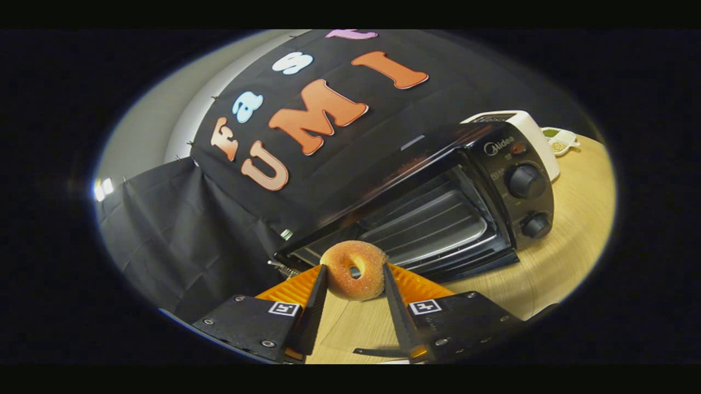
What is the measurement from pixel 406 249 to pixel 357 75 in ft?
2.453

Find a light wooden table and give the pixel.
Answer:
(575,219)

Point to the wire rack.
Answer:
(433, 221)

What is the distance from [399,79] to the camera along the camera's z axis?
1.726ft

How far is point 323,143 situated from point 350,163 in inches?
6.43

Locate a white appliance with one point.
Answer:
(528,131)

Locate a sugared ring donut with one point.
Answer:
(355,284)

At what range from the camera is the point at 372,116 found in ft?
2.127

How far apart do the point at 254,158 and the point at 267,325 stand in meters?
1.042

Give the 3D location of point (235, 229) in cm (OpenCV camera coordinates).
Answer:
(-82.5, 19.5, 102.4)

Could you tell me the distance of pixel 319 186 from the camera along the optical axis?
0.898m

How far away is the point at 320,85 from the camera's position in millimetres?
595

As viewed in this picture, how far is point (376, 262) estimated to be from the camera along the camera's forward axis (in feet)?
0.437

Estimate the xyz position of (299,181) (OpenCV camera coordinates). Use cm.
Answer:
(-29.4, -13.5, 90.3)

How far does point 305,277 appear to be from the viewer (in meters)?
0.114

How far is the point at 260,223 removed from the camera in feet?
3.733

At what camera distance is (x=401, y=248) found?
270mm

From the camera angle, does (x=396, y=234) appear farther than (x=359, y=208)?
Yes

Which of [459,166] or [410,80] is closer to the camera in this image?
[459,166]

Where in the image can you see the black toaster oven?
[438,180]

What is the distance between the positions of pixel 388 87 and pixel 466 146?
671 millimetres

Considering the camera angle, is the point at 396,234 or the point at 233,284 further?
the point at 233,284
